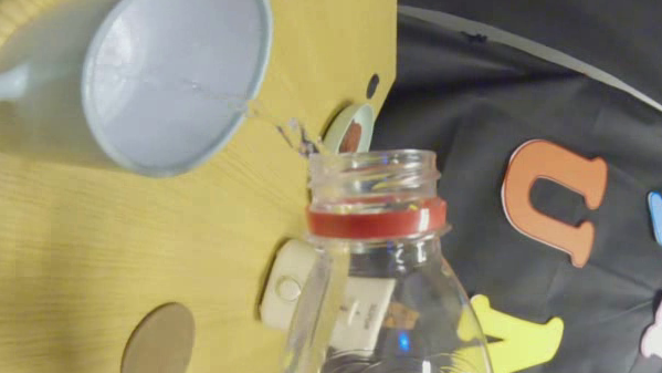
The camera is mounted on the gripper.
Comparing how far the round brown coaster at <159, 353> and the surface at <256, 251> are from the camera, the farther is the surface at <256, 251>.
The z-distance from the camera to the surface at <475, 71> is 35.8 inches.
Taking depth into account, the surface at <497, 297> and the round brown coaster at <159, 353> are 28.5 inches apart.
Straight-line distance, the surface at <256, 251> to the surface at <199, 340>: 6.6 inches.
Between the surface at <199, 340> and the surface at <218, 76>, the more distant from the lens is the surface at <199, 340>.
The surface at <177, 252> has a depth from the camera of 13.7 inches.
